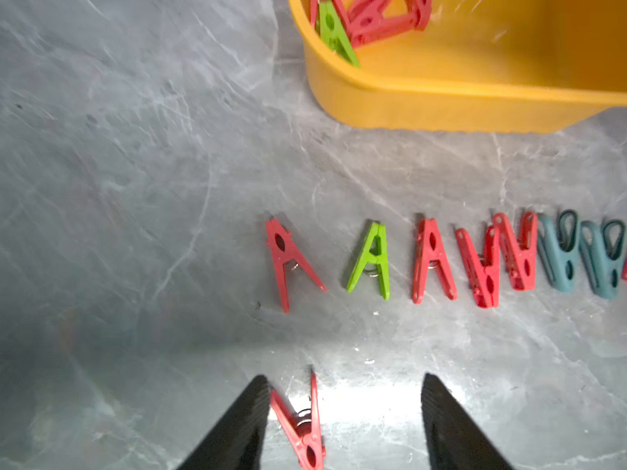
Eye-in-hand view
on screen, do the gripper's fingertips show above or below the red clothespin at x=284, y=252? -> Below.
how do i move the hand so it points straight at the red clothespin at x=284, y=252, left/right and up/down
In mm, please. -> 41 to the left / 5 up
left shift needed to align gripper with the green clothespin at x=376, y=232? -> Nope.
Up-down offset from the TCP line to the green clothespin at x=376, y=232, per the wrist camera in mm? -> 8 up
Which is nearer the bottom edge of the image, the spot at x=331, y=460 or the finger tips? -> The spot at x=331, y=460.
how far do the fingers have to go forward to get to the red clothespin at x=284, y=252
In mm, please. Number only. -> 83
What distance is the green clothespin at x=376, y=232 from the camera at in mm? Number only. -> 183
